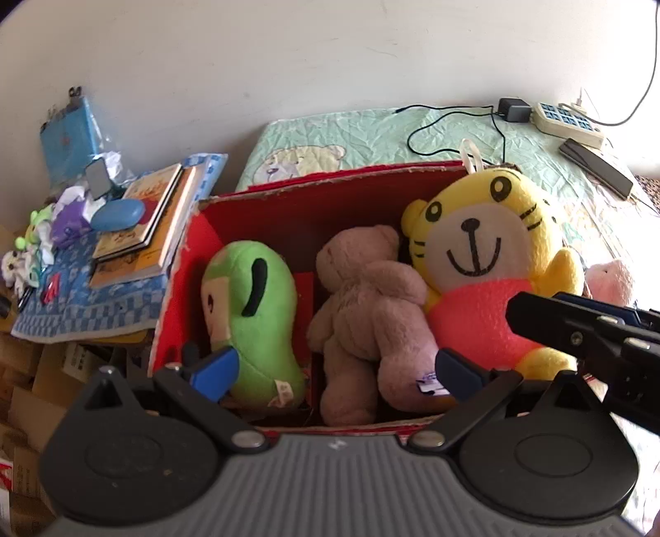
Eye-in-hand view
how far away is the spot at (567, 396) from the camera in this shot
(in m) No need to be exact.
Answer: 0.07
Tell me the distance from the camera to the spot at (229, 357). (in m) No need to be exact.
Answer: 0.12
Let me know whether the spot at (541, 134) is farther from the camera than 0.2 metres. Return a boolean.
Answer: True
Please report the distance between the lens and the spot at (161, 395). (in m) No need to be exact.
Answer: 0.08
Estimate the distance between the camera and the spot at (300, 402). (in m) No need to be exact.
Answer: 0.20
